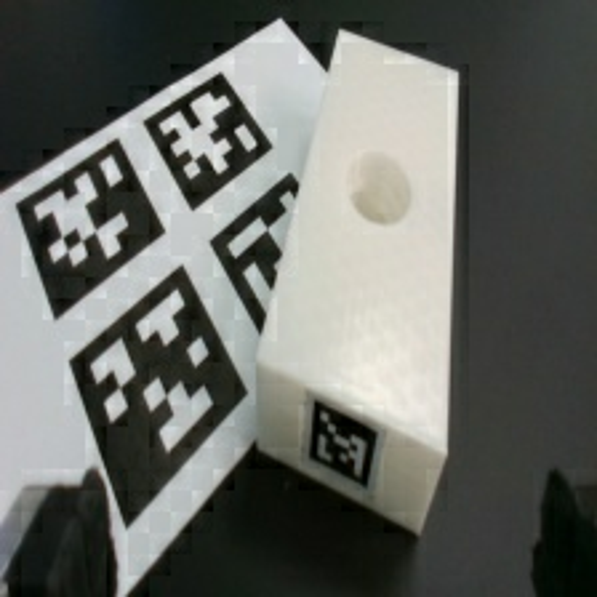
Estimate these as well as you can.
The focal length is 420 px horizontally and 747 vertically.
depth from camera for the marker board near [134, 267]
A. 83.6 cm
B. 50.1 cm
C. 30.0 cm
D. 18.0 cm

D. 18.0 cm

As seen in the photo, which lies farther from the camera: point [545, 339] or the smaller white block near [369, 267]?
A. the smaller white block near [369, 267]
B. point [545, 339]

B. point [545, 339]

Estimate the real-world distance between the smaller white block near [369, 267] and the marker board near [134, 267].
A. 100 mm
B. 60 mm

A. 100 mm

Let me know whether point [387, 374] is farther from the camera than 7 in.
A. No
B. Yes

A. No

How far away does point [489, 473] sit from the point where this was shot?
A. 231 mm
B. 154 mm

B. 154 mm

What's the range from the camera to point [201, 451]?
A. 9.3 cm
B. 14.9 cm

B. 14.9 cm

